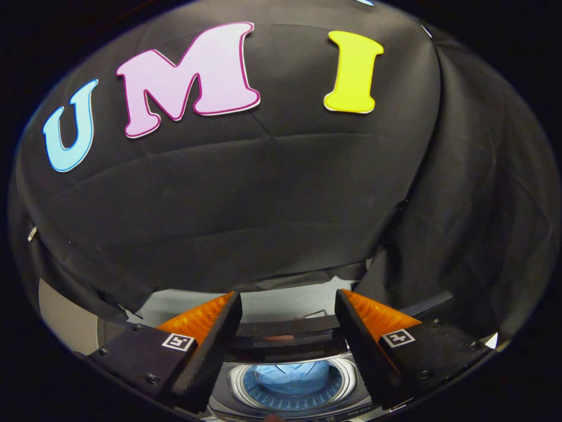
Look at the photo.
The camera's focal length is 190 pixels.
- What is the depth value of the point at column 406, row 147? (in inches) Leave out the unit.
= 19.8
- What is the depth value of the point at column 290, row 291? (in inches) Leave out the unit.
= 41.2
- What is the depth value of the point at column 269, row 259? (in inches) Leave out the unit.
= 30.7
- What is the depth value of the point at column 201, row 146? (in inches) Leave out the unit.
= 16.6
- What is the depth value of the point at column 291, row 264? (in inches) Leave out the unit.
= 32.9
